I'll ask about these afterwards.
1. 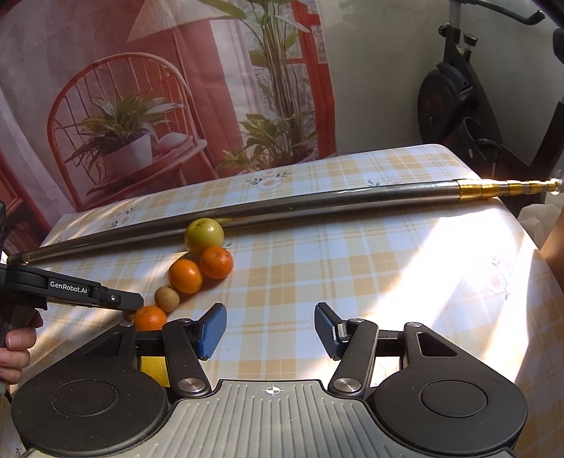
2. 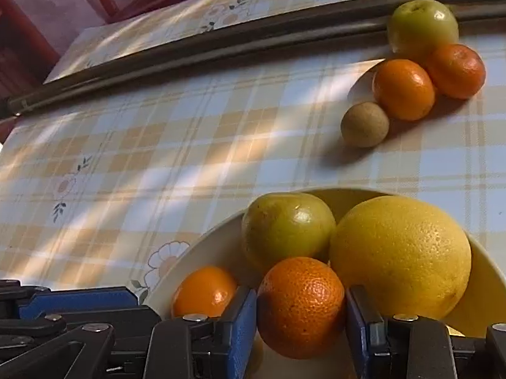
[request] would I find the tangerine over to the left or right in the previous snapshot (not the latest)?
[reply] left
